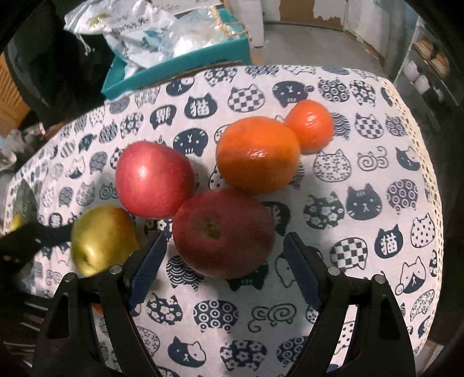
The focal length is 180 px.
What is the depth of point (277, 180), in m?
0.120
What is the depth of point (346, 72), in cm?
15.4
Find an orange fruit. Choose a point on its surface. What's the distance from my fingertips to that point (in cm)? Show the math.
Where the fingertips would meet: pixel (225, 237), depth ≈ 12.9 cm
Orange fruit: pixel (257, 151), depth ≈ 11.6 cm
Ahead = object depth − fingertip depth = 11.6 − 12.9 = -1.3 cm
Right of the fingertips ≈ 2.1 cm
Down from the fingertips ≈ -6.1 cm
Straight-line distance = √(ahead² + right² + down²) = √((-1.3)² + 2.1² + (-6.1)²) = 6.6 cm
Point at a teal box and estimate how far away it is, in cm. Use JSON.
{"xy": [235, 50], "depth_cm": 28.3}
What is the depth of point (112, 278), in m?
0.063
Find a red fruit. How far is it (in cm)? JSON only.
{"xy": [223, 230], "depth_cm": 10.3}
